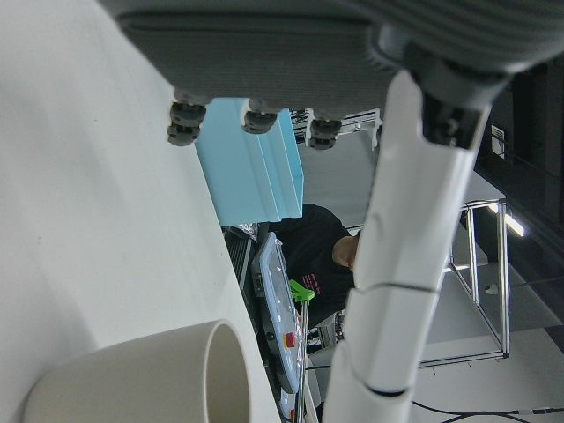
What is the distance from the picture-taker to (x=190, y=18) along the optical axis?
7.3cm

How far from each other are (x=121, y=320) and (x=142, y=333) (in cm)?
3.3

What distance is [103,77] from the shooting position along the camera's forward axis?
358mm

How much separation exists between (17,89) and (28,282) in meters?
0.120

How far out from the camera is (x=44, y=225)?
0.834 ft

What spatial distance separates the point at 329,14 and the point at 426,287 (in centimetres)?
5.9

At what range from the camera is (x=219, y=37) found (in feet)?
0.246

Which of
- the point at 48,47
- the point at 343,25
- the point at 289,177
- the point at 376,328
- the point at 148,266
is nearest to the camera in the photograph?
the point at 343,25

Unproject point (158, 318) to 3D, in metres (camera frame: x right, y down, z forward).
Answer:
(-0.115, 0.100, 0.373)

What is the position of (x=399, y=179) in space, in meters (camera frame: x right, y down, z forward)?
(0.023, -0.006, 0.082)

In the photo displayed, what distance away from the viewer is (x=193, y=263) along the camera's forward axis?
1.570ft

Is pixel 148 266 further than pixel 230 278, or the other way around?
pixel 230 278

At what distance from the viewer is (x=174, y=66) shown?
0.083 metres

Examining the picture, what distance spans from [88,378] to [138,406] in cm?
3.8

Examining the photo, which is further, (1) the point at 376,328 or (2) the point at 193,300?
(2) the point at 193,300

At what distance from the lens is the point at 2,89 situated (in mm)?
241

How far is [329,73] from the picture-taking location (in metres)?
0.085

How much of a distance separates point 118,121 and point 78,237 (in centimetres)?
13.1

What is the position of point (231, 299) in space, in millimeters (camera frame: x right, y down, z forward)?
(-75, 130, 590)

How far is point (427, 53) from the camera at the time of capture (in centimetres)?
6.9

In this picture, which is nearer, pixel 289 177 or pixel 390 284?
pixel 390 284

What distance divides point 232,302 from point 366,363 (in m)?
0.512

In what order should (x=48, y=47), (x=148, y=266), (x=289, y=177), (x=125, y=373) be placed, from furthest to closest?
(x=289, y=177), (x=148, y=266), (x=48, y=47), (x=125, y=373)
